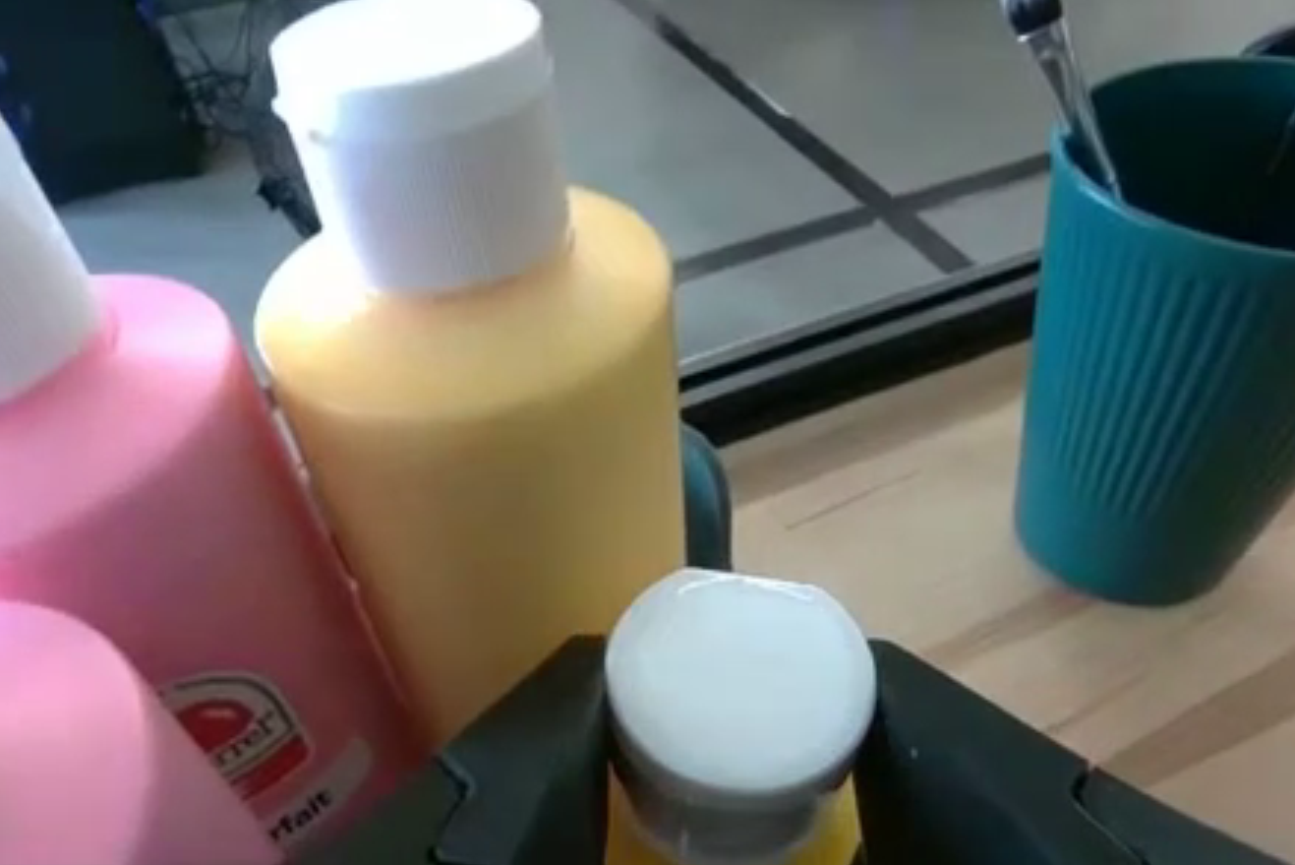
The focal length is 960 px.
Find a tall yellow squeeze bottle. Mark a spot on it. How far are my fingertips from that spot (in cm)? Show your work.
Where the fingertips would meet: at (726, 697), depth ≈ 11.0 cm
Tall yellow squeeze bottle: at (464, 317), depth ≈ 9.7 cm
Forward = object depth - fingertip depth = 9.7 - 11.0 = -1.3 cm
Right of the fingertips ≈ -2.8 cm
Down from the fingertips ≈ -4.1 cm
Total distance = √(forward² + right² + down²) = √((-1.3)² + (-2.8)² + (-4.1)²) = 5.1 cm
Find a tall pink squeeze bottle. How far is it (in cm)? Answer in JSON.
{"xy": [30, 453], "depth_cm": 8.9}
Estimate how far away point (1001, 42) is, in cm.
259.2
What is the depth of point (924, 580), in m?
0.251
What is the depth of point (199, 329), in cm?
10.3
